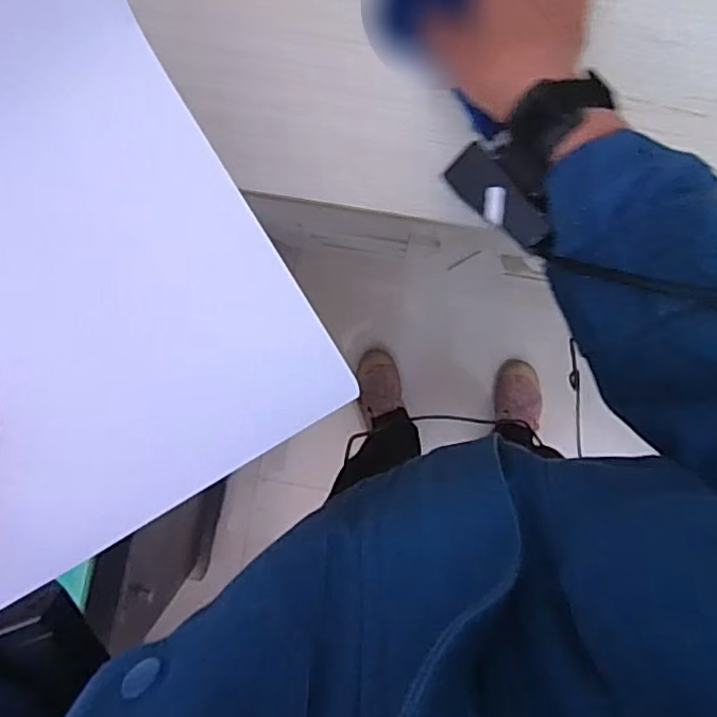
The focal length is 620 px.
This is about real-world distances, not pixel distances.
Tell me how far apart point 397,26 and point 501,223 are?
0.157 m

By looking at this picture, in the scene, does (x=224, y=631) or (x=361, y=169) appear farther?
(x=361, y=169)

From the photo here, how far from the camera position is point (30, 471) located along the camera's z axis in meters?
0.336

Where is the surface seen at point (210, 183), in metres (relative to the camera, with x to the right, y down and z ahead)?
(-0.073, -0.089, 0.298)

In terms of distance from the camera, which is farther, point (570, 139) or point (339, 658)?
point (570, 139)

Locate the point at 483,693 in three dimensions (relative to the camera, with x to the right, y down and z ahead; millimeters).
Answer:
(40, 101, 212)

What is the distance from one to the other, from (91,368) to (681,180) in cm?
31.2

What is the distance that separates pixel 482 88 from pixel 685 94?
0.156 meters

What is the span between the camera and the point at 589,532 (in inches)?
8.56

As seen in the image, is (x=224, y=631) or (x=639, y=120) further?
(x=639, y=120)

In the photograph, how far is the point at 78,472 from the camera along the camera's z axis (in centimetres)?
33.8

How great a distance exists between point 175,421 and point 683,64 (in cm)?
38.9

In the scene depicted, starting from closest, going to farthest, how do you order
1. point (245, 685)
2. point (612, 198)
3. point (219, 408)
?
point (245, 685), point (612, 198), point (219, 408)

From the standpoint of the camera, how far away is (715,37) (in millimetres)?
378

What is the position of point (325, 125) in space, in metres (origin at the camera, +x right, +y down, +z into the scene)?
(-0.023, -0.169, 0.422)

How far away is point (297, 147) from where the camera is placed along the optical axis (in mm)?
420

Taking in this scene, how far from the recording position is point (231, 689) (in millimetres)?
226

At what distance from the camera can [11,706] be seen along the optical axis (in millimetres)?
323

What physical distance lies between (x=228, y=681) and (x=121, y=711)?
3.6 centimetres

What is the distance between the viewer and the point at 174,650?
9.64 inches

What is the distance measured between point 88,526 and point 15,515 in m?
0.036

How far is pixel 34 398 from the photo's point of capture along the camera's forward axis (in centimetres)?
33.7

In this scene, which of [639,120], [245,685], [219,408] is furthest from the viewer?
[639,120]
